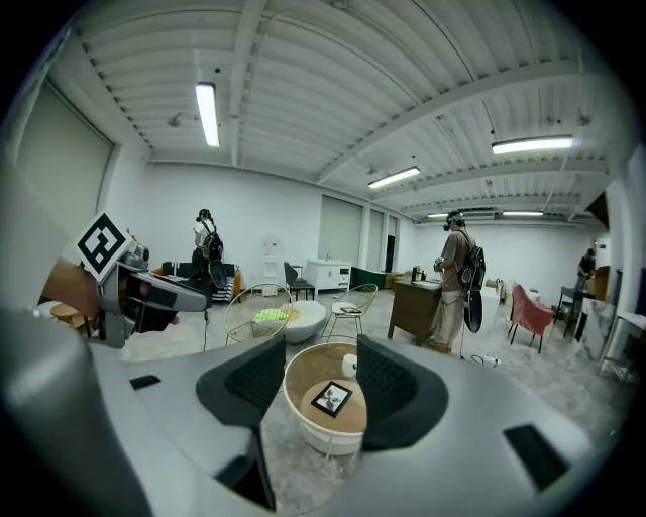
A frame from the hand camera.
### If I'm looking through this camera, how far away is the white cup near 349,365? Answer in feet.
2.0

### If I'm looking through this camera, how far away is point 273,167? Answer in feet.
9.3

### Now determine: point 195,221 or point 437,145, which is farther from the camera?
point 195,221

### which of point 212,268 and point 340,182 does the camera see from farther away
point 340,182

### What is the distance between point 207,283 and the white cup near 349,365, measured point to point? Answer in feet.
8.0

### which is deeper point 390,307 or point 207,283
point 390,307

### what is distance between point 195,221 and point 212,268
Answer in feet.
4.3

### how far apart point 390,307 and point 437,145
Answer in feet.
9.9

